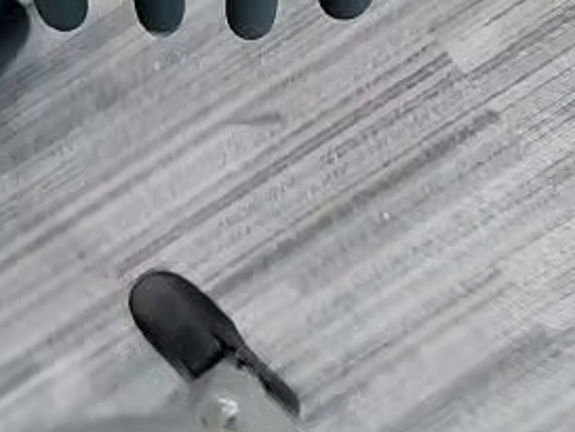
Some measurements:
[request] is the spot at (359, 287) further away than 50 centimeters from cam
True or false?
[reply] True.
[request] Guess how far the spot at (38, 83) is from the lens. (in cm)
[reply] 58.7 centimeters.
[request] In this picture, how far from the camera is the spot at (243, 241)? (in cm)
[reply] 58.8 centimeters.
